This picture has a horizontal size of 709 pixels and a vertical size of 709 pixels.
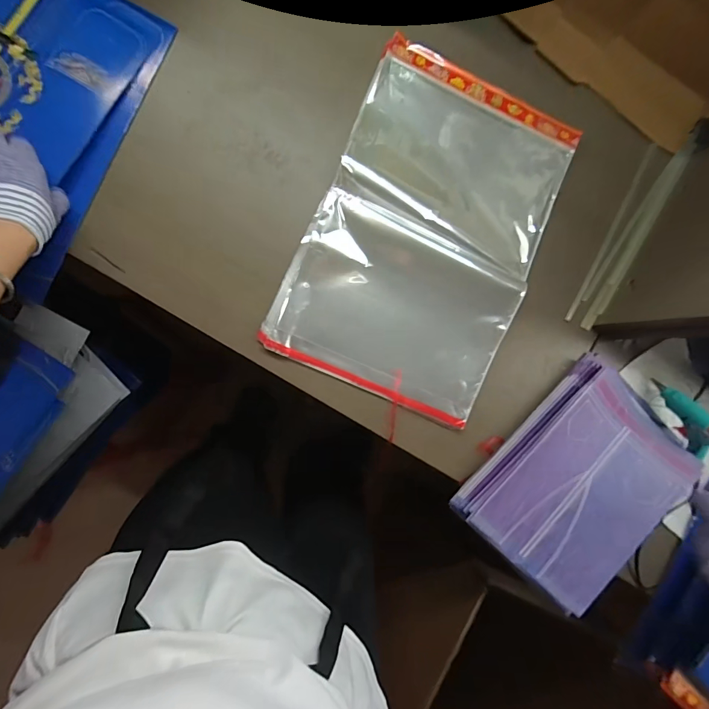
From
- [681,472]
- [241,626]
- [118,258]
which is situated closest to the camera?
[241,626]

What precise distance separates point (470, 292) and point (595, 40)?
0.453 m

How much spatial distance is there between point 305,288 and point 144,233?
0.736ft

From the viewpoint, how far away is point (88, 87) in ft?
1.570

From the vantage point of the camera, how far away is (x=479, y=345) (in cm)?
54.6

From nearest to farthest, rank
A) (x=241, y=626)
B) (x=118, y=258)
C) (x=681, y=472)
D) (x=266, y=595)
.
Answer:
(x=241, y=626) → (x=266, y=595) → (x=118, y=258) → (x=681, y=472)

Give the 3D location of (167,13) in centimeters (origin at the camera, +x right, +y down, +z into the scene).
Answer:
(-23.9, -43.6, 49.6)

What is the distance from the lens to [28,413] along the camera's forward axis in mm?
506

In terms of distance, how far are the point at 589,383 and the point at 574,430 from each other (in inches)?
2.73

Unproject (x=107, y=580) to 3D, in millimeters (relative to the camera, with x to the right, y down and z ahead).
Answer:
(-224, 205, 352)

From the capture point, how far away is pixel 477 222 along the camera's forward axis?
54.2 centimetres

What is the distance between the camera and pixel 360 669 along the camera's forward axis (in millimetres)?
389

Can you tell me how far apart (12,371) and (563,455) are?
0.748 m

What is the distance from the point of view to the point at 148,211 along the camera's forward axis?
20.09 inches

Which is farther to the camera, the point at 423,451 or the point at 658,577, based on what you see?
the point at 658,577

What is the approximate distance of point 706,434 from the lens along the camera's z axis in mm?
539

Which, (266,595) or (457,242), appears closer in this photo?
(266,595)

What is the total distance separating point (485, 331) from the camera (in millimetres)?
544

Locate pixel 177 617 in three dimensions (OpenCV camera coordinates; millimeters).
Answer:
(-147, 219, 323)

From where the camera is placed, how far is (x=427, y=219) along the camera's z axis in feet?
1.720

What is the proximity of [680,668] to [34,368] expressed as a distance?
984mm

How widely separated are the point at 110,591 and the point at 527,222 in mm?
649
